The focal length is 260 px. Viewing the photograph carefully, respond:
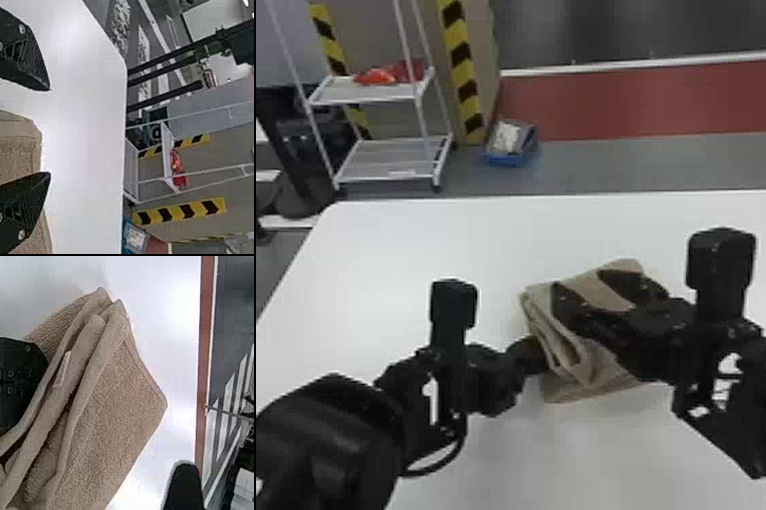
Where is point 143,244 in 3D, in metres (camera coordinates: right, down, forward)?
(0.131, 0.916, 1.965)

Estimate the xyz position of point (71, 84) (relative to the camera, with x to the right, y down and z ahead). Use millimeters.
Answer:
(-105, -81, 500)

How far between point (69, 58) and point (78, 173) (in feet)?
0.755

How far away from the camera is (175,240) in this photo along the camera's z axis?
8.485 ft

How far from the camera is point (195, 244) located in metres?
3.698

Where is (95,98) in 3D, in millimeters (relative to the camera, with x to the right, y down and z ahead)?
(-68, -61, 562)

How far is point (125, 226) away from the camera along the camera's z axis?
197.1 centimetres

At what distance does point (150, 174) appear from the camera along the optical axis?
2344 mm

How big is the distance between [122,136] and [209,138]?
1797 mm

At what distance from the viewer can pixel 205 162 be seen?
2154 millimetres

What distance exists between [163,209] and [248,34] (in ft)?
4.847

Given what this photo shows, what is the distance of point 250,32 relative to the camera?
1.723 m

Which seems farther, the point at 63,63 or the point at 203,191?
the point at 203,191

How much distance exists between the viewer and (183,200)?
6.699ft

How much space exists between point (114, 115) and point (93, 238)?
28.9 cm

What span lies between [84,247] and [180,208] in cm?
177.9

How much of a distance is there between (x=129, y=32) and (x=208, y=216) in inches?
110.23

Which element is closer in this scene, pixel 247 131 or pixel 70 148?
pixel 70 148

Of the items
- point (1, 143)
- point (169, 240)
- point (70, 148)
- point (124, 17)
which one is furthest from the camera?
point (124, 17)

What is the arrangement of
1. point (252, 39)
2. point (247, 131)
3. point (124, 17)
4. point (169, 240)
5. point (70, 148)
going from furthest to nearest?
point (124, 17) > point (169, 240) > point (247, 131) > point (252, 39) > point (70, 148)

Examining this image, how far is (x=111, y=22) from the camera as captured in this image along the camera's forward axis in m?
3.245

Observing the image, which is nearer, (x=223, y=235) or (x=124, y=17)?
(x=223, y=235)

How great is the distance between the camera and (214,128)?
230.5 centimetres
